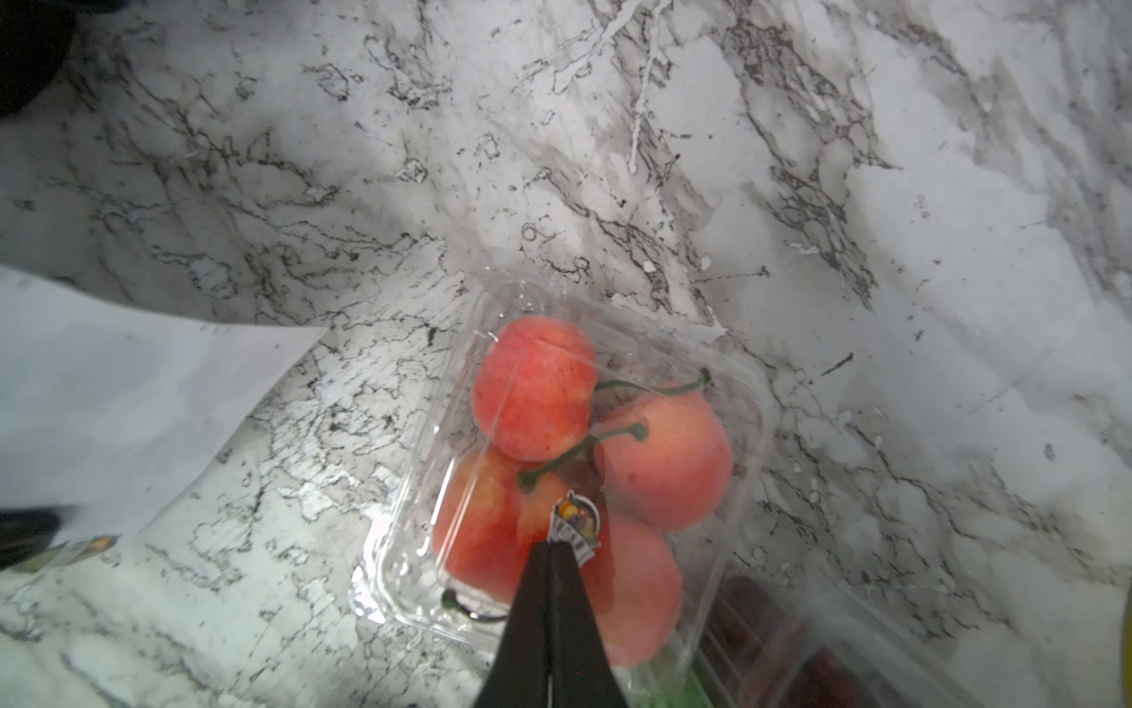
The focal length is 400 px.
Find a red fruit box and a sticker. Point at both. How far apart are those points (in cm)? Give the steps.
Red fruit box: at (533, 393), depth ≈ 11.4 cm
Sticker: at (576, 521), depth ≈ 11.2 cm
Offset across the image ≈ 3.6 cm
Depth offset = 11.4 - 11.2 = 0.2 cm
Distance = √(offset across the image² + depth offset²) = √(3.6² + 0.2²) = 3.6 cm
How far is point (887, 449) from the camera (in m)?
0.172
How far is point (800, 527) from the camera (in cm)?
16.7
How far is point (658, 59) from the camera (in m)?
0.158
